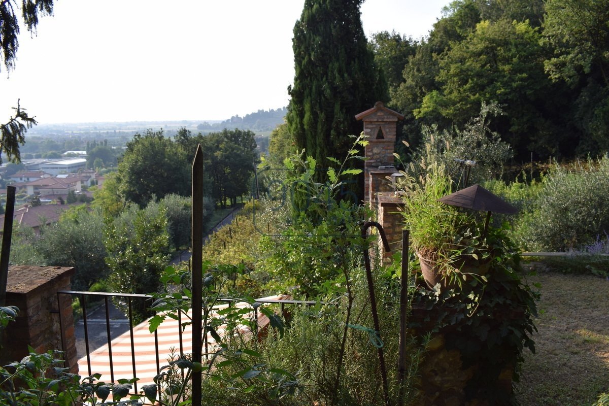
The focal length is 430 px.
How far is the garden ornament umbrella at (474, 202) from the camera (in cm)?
197.9
